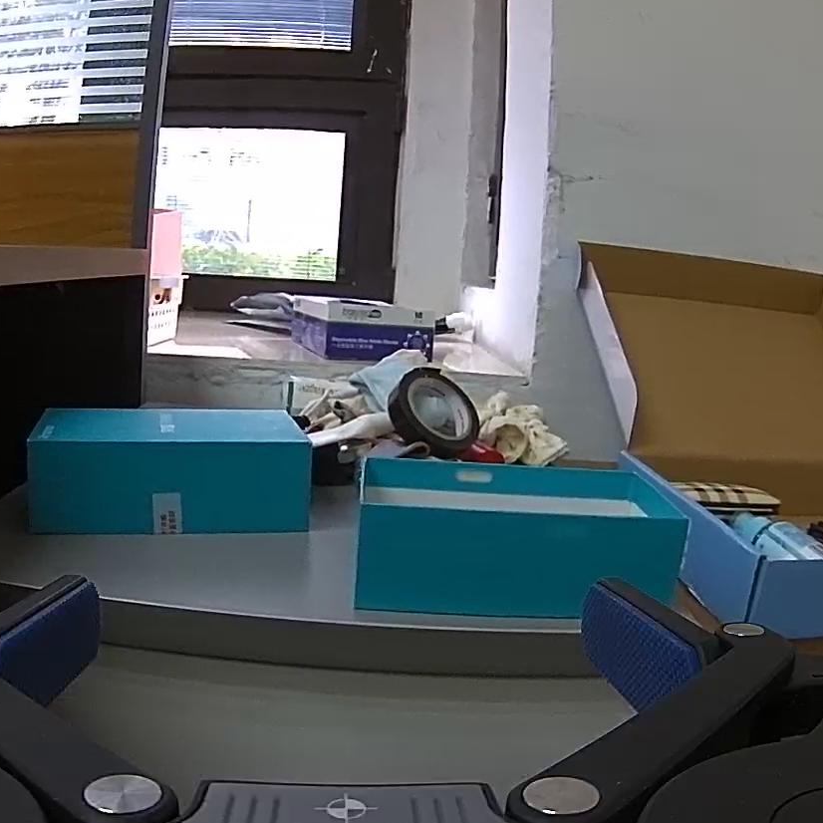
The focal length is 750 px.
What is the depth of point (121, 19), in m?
0.698
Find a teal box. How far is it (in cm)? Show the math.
Location: (105, 468)
Edge pixels: (28, 470), (310, 470)
Apparent size = 310 - 28 = 282 px
Actual size: about 16.1 cm
Distance from the camera = focal length * actual size / apparent size = 750 * 16.1 / 282 = 42.8 cm
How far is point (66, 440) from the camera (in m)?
0.392
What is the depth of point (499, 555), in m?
0.332
